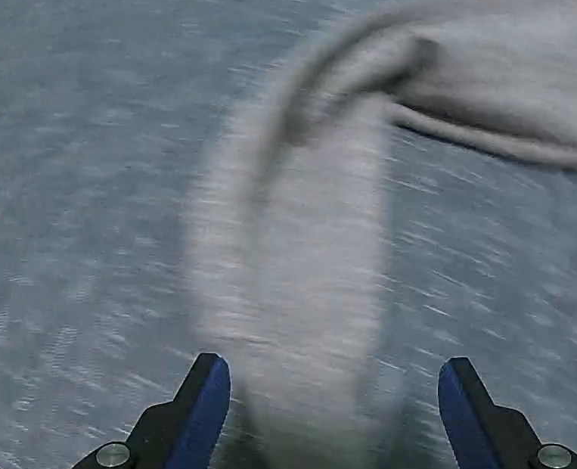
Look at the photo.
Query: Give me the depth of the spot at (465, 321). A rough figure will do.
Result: The camera is separated from the spot at (465, 321) by 20 centimeters.
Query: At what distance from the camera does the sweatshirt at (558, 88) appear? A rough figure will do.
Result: From the viewpoint of this photo, the sweatshirt at (558, 88) is 24 centimeters away.
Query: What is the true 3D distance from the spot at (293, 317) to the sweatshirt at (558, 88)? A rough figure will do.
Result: From the spot at (293, 317) to the sweatshirt at (558, 88) it is 21 centimeters.
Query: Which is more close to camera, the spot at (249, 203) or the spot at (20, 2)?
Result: Looking at the spot at (249, 203) and the spot at (20, 2), the camera sits closer to the spot at (249, 203).
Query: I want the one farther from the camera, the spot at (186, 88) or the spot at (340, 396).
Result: Of the pair the spot at (186, 88) and the spot at (340, 396), the one farther out is the spot at (186, 88).
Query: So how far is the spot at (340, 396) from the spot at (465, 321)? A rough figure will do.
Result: The actual distance between the spot at (340, 396) and the spot at (465, 321) is close to 7 centimeters.
